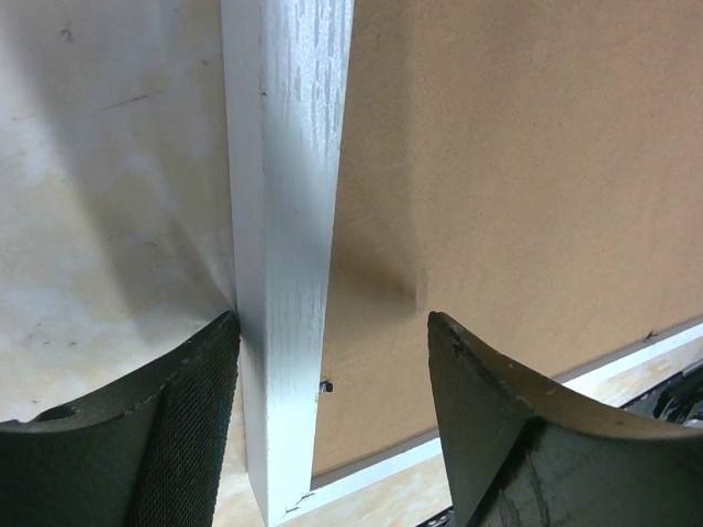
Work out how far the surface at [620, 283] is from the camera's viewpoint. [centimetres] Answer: 24.2 cm
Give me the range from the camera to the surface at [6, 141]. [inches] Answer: 3.7 in
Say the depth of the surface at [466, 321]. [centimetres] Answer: 19.1 cm
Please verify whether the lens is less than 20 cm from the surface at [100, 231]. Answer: yep
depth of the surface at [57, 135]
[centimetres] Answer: 9.7 cm
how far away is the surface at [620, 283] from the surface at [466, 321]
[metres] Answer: 0.103 m
